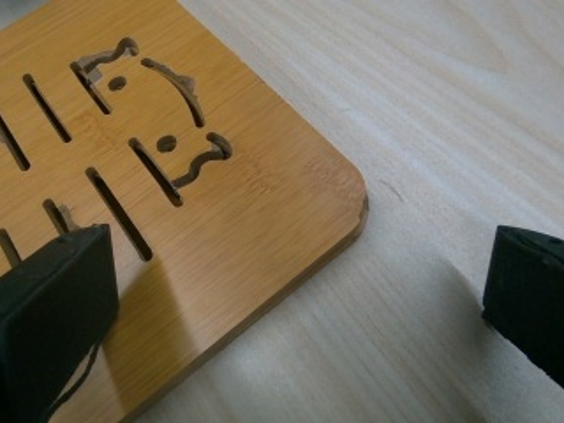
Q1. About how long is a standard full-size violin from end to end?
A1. A full-size violin is about 60 centimetres long.

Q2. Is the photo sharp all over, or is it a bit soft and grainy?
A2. A bit soft and grainy

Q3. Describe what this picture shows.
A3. A brown wooden board with cut-out slots and a curvy cut-out design lies on a pale wood-grain surface, with dark gripper fingers at the left and right edges.

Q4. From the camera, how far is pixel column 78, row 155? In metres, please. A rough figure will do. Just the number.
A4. 0.11

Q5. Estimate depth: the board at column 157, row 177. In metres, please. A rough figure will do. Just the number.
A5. 0.11

